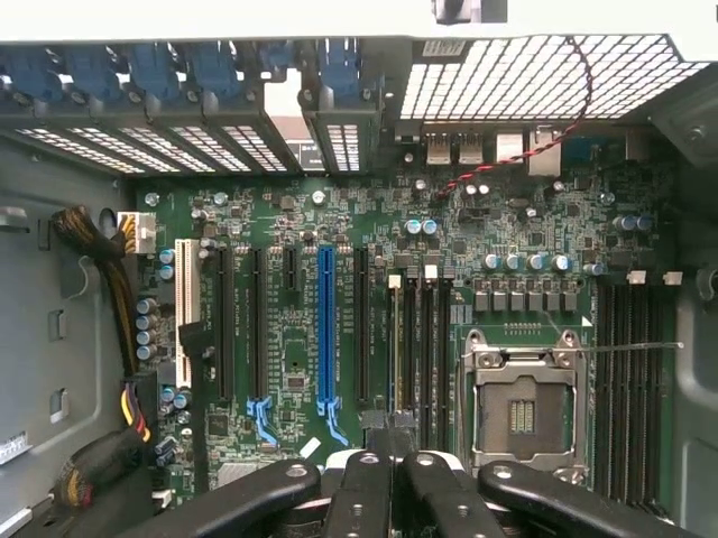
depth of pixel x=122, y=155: 21.4cm
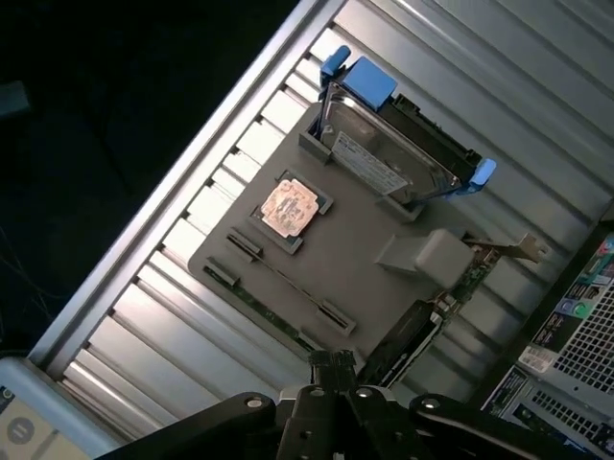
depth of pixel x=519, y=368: 35.4cm
